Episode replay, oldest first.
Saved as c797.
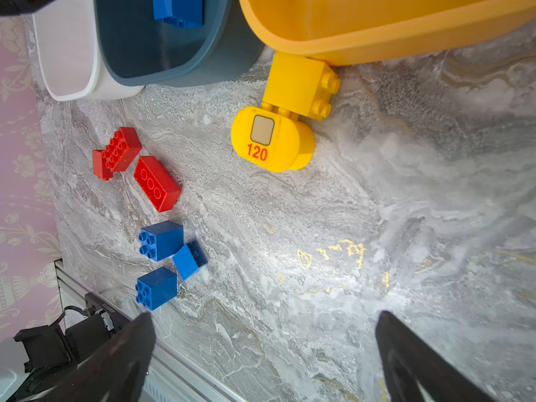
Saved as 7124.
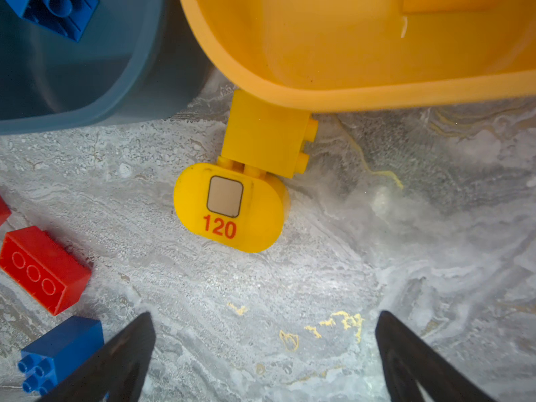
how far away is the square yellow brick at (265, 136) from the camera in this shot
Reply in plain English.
The camera is separated from the square yellow brick at (265, 136) by 11.0 centimetres.

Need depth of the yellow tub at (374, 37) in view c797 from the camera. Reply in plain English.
Along the camera's viewing axis, the yellow tub at (374, 37) in view c797 is 9.4 centimetres out.

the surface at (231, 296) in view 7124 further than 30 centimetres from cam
No

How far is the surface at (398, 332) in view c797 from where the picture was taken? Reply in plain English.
The distance between the lens and the surface at (398, 332) in view c797 is 8.0 centimetres.

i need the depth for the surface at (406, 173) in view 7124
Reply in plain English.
The z-distance from the camera to the surface at (406, 173) in view 7124 is 12.9 centimetres.

